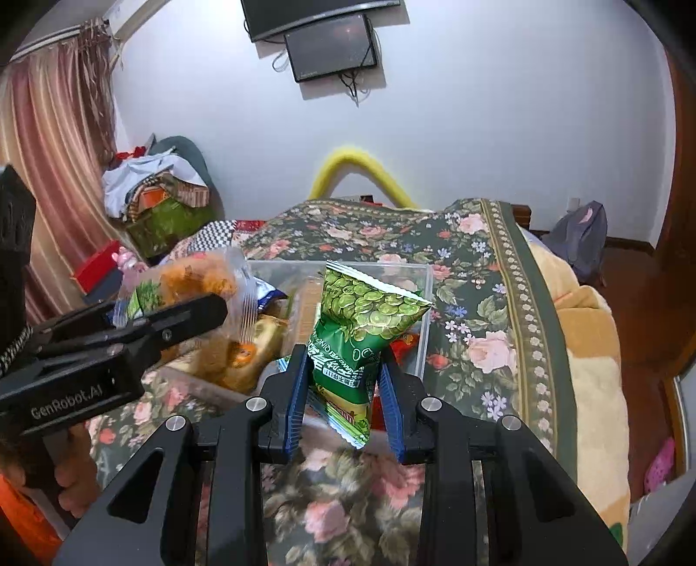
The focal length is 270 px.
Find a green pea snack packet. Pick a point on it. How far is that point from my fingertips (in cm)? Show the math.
Where the fingertips would meet: at (342, 363), depth: about 12.9 cm
Green pea snack packet: at (366, 313), depth: about 10.3 cm
Ahead = object depth - fingertip depth = 10.3 - 12.9 = -2.6 cm
Right of the fingertips: about 0.9 cm
Down from the fingertips: about -2.7 cm
Distance = sqrt(ahead^2 + right^2 + down^2) = sqrt((-2.6)^2 + 0.9^2 + (-2.7)^2) = 3.9 cm
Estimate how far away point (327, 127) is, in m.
1.150
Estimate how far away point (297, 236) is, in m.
0.464
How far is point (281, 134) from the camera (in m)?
1.218
